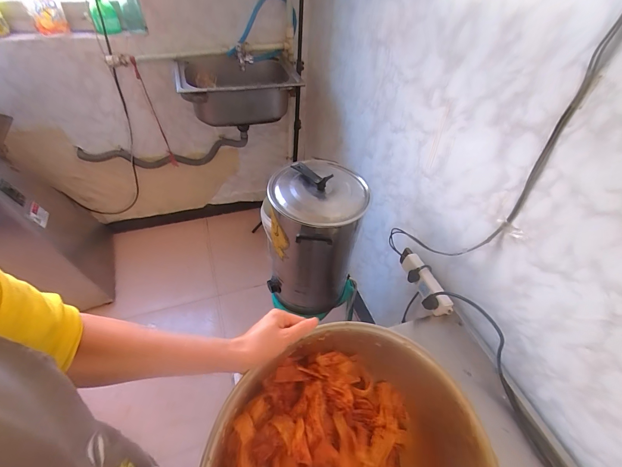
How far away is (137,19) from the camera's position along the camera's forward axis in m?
1.119

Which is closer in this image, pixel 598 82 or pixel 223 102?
pixel 598 82

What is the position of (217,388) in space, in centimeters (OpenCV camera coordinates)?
(-37.2, 61.6, 120.7)

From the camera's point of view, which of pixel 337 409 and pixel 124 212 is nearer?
pixel 337 409

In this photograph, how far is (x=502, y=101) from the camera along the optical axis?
20.80 inches

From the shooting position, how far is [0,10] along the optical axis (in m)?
0.995

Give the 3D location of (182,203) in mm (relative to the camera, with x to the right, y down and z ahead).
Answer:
(-721, -166, 1712)

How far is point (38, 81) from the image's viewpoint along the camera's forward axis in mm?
1133

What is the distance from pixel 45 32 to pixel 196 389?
1.391 m

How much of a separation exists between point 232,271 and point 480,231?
1315mm

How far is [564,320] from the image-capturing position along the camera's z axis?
20.21 inches

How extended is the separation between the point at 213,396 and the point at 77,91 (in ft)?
4.279

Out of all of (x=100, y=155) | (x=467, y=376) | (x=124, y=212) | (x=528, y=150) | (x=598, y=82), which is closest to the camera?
(x=598, y=82)

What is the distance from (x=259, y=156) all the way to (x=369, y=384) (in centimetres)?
138.9

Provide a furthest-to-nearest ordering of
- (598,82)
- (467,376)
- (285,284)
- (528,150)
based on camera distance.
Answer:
(285,284) > (467,376) > (528,150) > (598,82)

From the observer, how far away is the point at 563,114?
17.50 inches

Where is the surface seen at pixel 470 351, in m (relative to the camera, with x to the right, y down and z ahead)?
(0.366, 0.272, 0.701)

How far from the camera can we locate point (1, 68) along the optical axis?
1087mm

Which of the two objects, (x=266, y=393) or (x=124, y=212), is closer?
(x=266, y=393)

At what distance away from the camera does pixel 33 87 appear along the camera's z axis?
1141 millimetres

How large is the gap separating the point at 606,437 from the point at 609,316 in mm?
211

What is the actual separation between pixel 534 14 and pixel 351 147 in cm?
66.0

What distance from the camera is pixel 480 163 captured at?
1.995ft
